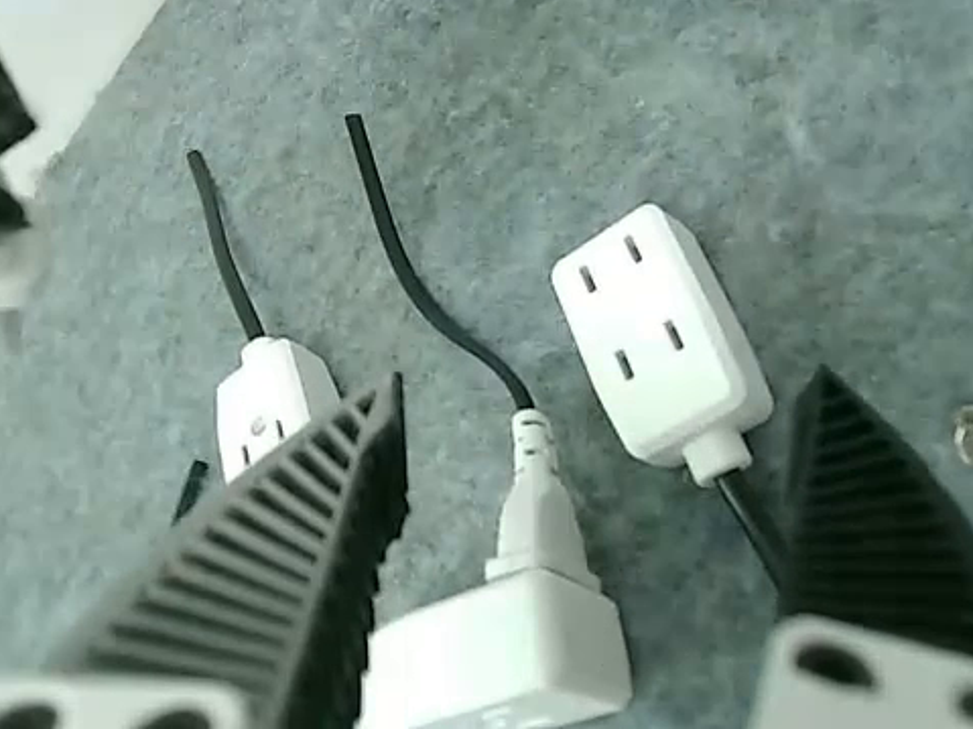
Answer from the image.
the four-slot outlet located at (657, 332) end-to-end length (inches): 2.2
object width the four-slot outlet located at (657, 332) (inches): 1.2
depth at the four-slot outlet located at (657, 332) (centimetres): 18.2
